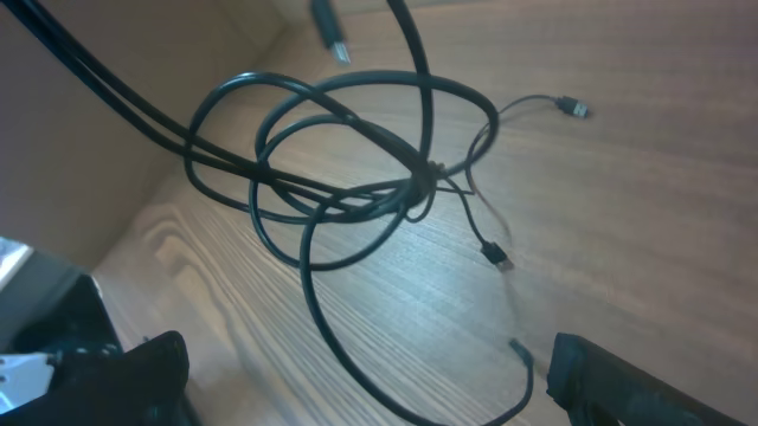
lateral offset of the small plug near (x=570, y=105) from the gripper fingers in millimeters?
right by 215 mm
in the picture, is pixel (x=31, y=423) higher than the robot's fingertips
no
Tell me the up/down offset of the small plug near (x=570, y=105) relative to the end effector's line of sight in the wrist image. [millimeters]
up by 3 mm
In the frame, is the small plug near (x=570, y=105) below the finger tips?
no
